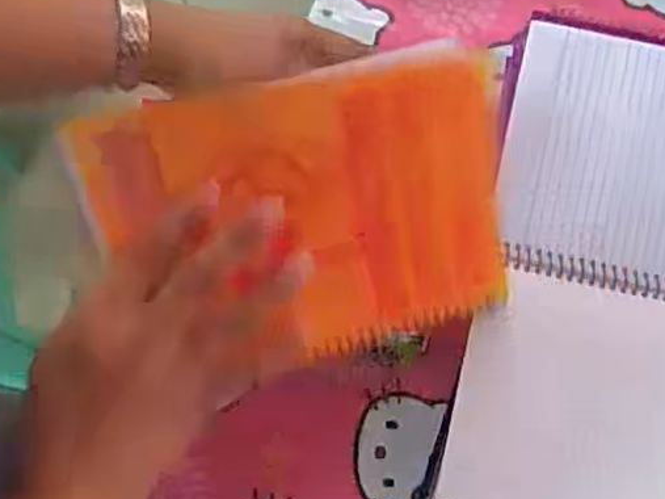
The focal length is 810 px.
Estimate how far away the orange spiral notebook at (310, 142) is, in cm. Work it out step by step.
Edges: (94, 231), (496, 147)
Actual size ≈ 20.9 cm
Size in pixels = √((496 − 94)² + (231 − 147)²) = 411 px
Depth = focal length × actual size / size in pixels = 810 × 20.9 / 411 = 41.2 cm
